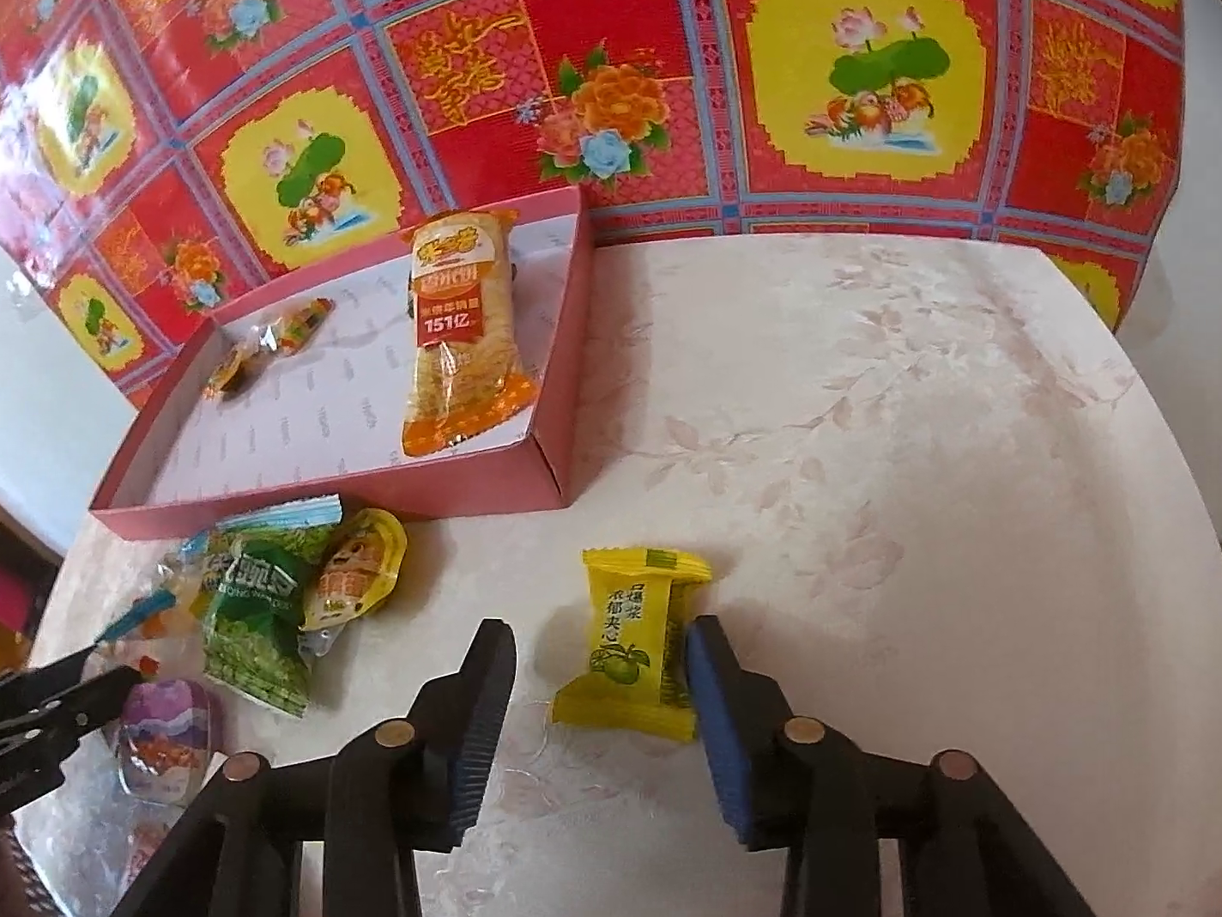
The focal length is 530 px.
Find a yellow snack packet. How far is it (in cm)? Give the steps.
Location: (632, 685)
Edge pixels: (622, 727), (650, 549)
Size in the image = sqrt((650 - 622)^2 + (727 - 549)^2) = 180 px
Physical size: about 4.3 cm
Depth = focal length * physical size / size in the image = 530 * 4.3 / 180 = 12.7 cm
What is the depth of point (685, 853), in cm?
9.9
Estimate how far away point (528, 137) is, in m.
0.21
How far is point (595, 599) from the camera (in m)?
0.13
